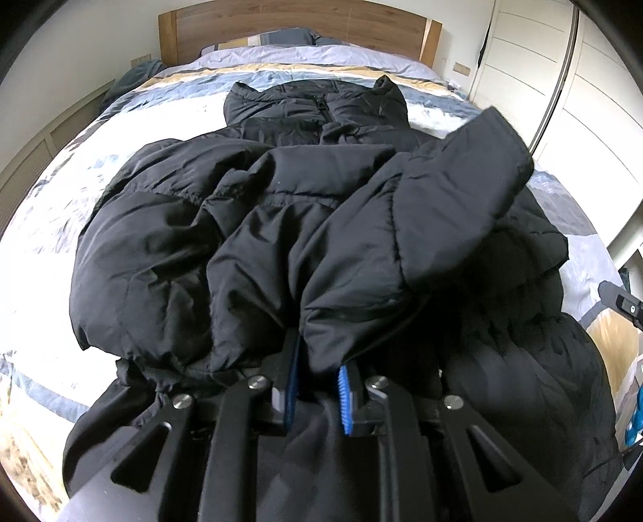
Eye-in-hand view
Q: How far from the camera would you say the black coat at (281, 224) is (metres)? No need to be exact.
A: Around 0.13 metres.
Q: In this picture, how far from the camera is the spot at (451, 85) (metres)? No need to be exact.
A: Its depth is about 1.28 metres.
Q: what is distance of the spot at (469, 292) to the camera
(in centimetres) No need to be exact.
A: The spot at (469, 292) sits about 14 centimetres away.
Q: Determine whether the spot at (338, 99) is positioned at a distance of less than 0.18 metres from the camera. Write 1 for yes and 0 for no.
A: 0
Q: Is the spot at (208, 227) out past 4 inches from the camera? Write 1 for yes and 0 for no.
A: 1
